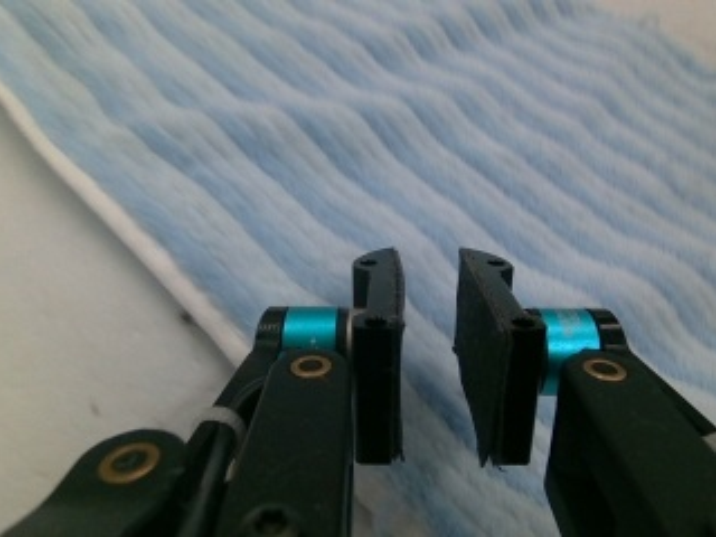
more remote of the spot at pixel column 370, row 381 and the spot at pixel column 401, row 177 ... The spot at pixel column 401, row 177.
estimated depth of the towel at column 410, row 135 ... 17.3 centimetres.
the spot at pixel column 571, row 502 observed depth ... 6.5 centimetres.
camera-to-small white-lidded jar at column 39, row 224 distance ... Not in view.
